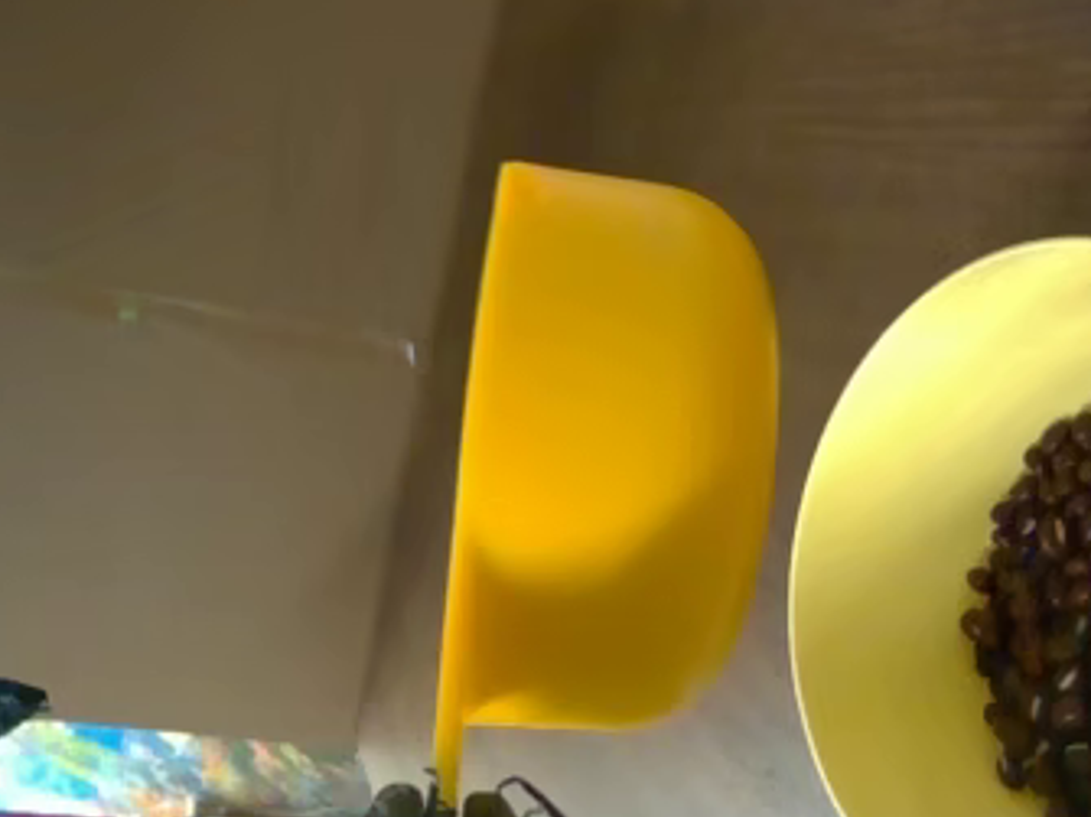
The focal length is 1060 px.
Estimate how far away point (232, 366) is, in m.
0.93
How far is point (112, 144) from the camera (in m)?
0.86
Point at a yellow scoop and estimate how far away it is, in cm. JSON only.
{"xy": [626, 369], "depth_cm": 9.6}
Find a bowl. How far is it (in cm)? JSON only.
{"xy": [1066, 314], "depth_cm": 19.5}
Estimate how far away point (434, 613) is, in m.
0.81
